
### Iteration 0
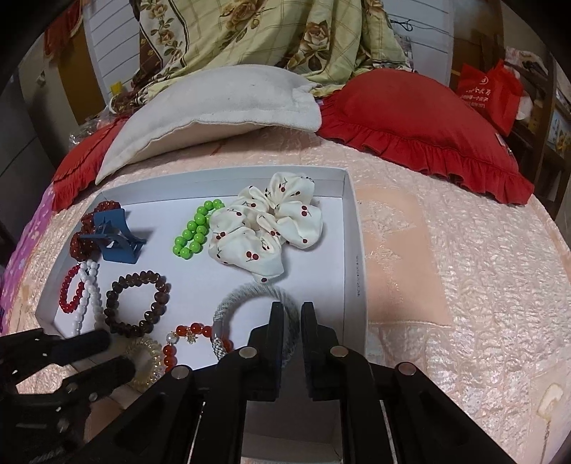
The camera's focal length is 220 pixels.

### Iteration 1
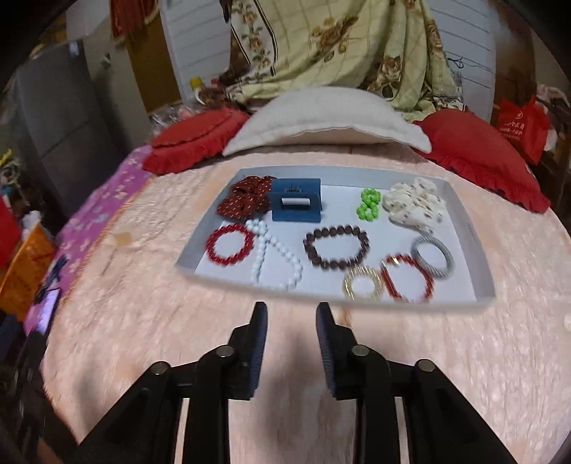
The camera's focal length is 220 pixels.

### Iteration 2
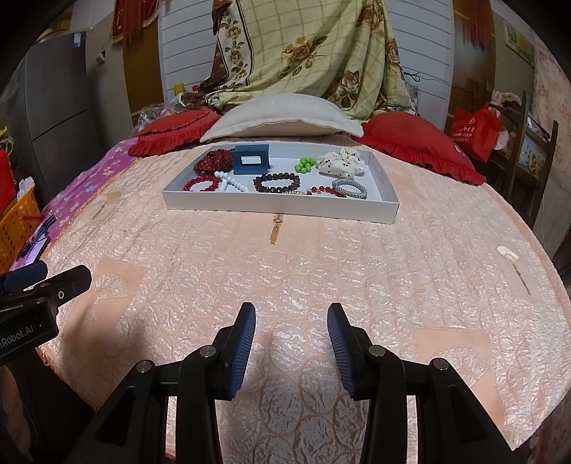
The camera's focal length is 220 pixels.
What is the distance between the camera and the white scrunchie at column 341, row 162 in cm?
33.7

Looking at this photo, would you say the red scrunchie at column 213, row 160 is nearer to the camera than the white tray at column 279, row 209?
no

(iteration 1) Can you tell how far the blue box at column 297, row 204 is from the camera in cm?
27.7

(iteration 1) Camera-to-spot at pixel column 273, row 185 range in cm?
26.7

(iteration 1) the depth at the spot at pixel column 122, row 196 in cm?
47.4

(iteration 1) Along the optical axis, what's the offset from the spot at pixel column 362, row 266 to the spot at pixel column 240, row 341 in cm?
-13.7

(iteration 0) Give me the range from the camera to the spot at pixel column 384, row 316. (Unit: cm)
13.4

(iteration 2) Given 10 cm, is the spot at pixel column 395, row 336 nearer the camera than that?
no

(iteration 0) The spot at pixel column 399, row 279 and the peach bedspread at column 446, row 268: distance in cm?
4.9

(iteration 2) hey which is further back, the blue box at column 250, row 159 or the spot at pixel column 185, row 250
blue box at column 250, row 159

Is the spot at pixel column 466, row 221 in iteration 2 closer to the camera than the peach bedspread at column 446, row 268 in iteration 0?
no

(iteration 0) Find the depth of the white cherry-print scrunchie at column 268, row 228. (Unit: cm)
15.2

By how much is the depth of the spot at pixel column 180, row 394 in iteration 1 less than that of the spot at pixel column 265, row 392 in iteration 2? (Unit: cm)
7.2

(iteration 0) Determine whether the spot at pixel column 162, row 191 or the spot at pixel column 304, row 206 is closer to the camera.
spot at pixel column 304, row 206

